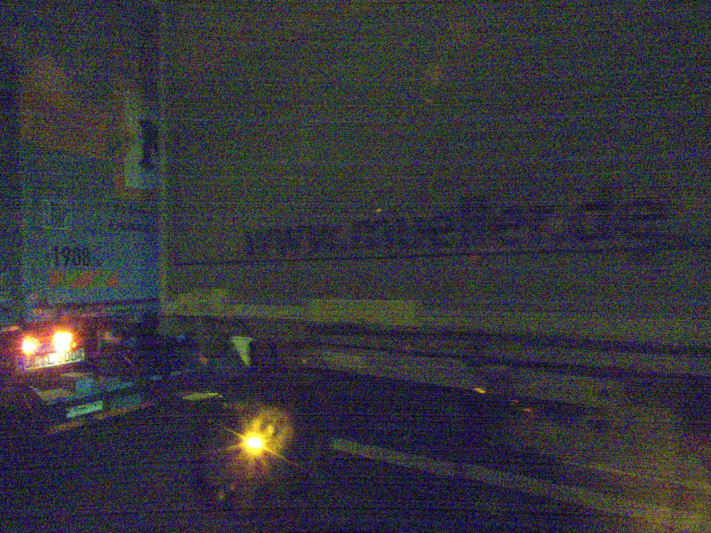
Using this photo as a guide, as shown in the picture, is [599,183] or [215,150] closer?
[599,183]

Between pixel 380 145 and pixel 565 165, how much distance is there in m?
0.61

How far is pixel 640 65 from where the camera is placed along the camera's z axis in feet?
4.01

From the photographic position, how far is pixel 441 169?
1.50m

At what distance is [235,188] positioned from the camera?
2.06 meters

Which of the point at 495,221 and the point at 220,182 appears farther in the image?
the point at 220,182

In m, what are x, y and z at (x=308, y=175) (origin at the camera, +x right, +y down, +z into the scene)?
(-0.19, -0.35, 1.76)

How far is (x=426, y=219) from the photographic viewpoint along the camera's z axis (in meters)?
1.55

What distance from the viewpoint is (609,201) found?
1.31 metres

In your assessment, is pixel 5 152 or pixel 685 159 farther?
pixel 5 152

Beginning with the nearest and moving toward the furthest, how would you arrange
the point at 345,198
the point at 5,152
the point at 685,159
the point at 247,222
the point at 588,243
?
the point at 685,159 < the point at 588,243 < the point at 345,198 < the point at 247,222 < the point at 5,152

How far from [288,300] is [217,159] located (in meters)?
0.81

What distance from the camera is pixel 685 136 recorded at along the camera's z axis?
1.18 metres

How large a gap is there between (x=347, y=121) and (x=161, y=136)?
3.89 feet

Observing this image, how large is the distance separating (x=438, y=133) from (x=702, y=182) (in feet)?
2.40

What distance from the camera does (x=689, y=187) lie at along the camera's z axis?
121 cm

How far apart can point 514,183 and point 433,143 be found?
32 cm

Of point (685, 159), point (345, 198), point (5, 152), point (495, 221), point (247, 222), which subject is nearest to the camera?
point (685, 159)

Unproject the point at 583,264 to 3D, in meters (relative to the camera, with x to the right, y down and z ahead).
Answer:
(0.68, -0.01, 1.34)

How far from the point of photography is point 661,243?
1278 millimetres

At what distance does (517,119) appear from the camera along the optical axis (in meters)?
1.38

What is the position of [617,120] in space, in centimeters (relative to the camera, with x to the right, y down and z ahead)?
(73, -39, 126)

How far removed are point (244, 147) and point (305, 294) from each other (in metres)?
0.74
